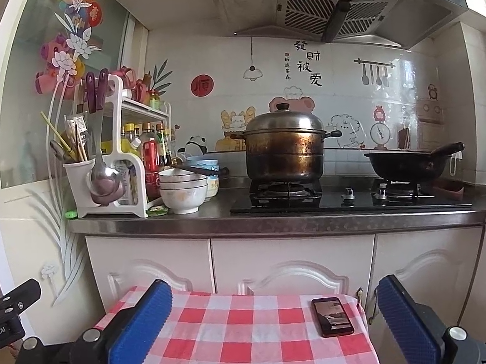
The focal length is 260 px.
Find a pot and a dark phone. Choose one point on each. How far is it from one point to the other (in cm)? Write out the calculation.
Pot: at (283, 140), depth ≈ 72.2 cm
Dark phone: at (332, 317), depth ≈ 50.9 cm
Offset in the image plane ≈ 44.5 cm
Depth offset = 72.2 − 50.9 = 21.3 cm
Total distance = √(offset in the image plane² + depth offset²) = √(44.5² + 21.3²) = 49.3 cm
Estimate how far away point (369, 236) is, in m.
0.61
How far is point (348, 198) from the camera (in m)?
0.69
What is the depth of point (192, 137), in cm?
106.5
